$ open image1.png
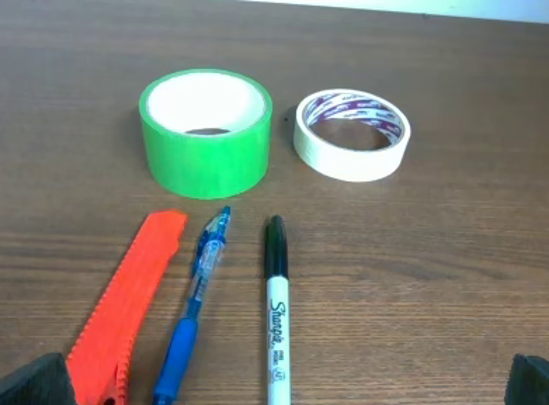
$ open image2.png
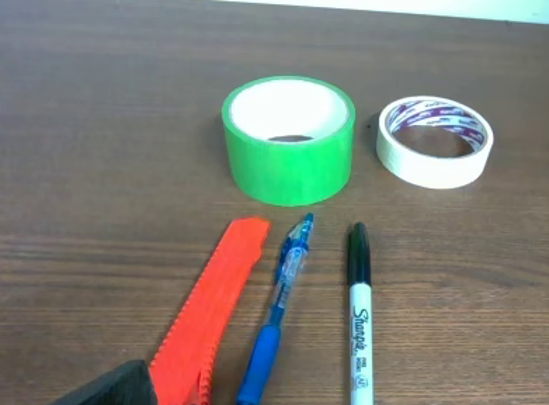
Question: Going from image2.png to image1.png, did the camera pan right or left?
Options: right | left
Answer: right

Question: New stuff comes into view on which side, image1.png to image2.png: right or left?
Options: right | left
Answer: left

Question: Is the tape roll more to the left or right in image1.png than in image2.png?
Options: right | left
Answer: left

